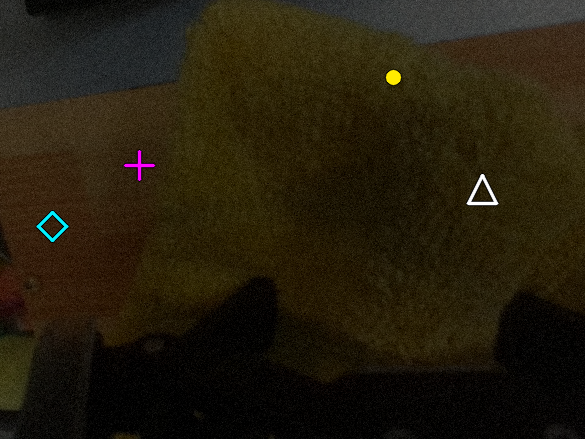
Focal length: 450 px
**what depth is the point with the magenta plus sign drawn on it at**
147mm

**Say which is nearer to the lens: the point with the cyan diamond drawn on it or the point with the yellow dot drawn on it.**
the point with the yellow dot drawn on it

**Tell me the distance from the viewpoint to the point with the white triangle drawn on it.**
105mm

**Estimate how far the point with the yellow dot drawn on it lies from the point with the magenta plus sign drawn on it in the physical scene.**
86mm

